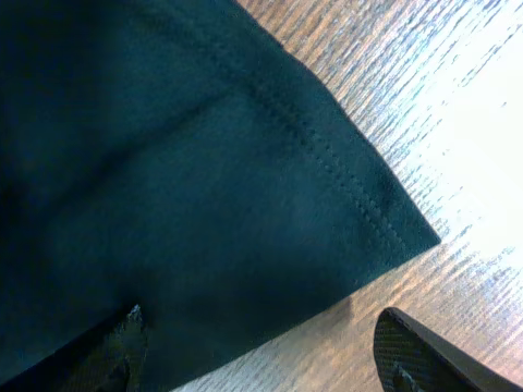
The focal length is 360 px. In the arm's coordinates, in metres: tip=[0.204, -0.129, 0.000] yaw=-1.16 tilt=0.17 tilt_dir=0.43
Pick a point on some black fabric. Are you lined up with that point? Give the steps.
Black fabric: at (167, 181)
Spot straight below the gripper: (259, 303)
Offset right in the image ≈ -0.024 m
Offset up in the image ≈ 0.037 m
Image right, in the arm's axes = (cos(yaw), sin(yaw)) = (cos(-1.16), sin(-1.16)) = (0.399, -0.917)
Image up, in the arm's axes = (-sin(yaw), cos(yaw)) = (0.917, 0.399)
Move = offset right · image right + offset up · image up = -0.024 · (0.399, -0.917) + 0.037 · (0.917, 0.399) = (0.024, 0.037) m
Target = tip + move = (0.204, -0.129) + (0.024, 0.037) = (0.228, -0.092) m
Distance to move = √(0.024² + 0.037²) = 0.044 m
Lined up (within 0.02 m)? 0.044 ≥ 0.02, so no
